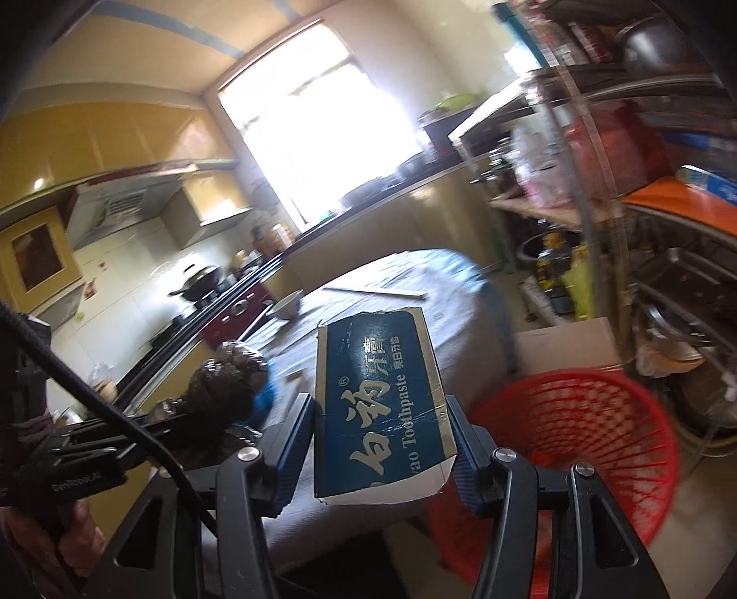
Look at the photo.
3D distance between the cardboard box located at (567, 346) and the blue toothpaste box located at (378, 401): 0.479 m
nearer to lens (the red basket located at (599, 424) / the blue toothpaste box located at (378, 401)): The blue toothpaste box
depth separation the point at (174, 518) to the cardboard box located at (567, 346): 0.386 m
